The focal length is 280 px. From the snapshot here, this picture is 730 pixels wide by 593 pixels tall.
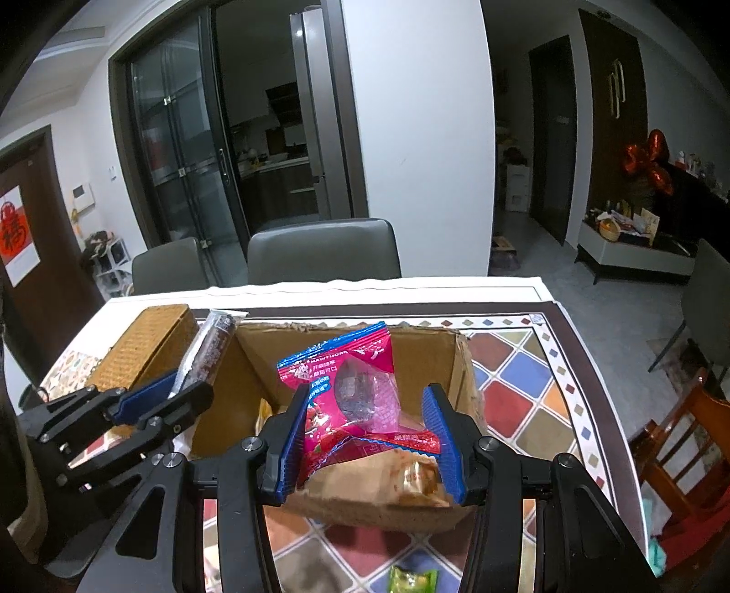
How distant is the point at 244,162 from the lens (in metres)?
3.026

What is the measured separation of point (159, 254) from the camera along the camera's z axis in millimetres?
749

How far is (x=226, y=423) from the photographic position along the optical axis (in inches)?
9.73

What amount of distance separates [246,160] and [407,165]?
298.0cm

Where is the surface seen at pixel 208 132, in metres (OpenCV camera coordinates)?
(-0.888, -1.006, 1.122)

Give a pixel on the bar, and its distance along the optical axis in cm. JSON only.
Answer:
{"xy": [210, 351], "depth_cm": 16.0}

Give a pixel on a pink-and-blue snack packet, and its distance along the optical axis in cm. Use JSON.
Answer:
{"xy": [351, 387], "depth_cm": 12.4}

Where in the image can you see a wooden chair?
[693,452]

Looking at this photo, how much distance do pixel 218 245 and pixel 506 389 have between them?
5.863 feet

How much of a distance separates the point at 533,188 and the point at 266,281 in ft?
10.666

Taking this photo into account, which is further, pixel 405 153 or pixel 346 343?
pixel 405 153

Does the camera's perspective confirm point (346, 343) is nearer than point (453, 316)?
Yes

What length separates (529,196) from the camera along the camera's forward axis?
2.758 meters

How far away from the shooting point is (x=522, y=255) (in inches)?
82.24

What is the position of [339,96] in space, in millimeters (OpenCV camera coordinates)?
(-126, -921, 921)

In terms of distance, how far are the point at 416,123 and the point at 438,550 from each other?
1.292 m

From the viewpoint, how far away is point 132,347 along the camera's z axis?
0.356m

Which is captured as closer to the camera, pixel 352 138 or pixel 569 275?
pixel 352 138

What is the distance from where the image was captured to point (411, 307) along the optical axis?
20.01 inches

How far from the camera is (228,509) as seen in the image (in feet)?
0.164
